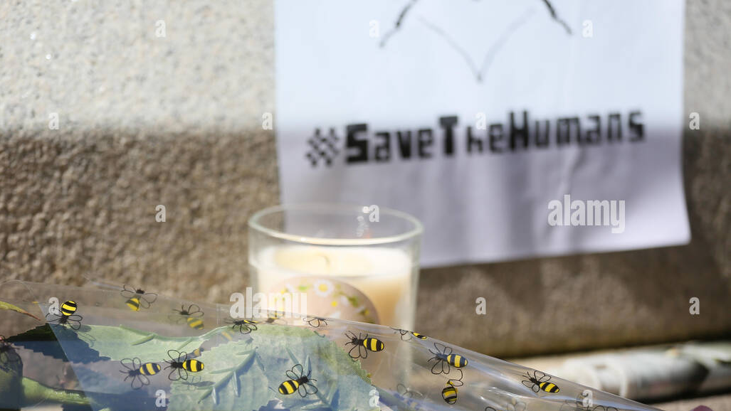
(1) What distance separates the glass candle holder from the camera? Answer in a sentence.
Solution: From the lens, the glass candle holder is about 46.2 cm away.
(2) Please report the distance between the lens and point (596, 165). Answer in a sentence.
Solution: The depth of point (596, 165) is 55.5 cm.
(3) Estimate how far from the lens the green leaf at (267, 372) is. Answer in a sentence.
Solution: The z-distance from the camera to the green leaf at (267, 372) is 39.3 cm.
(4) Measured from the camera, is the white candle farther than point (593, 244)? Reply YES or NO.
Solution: NO
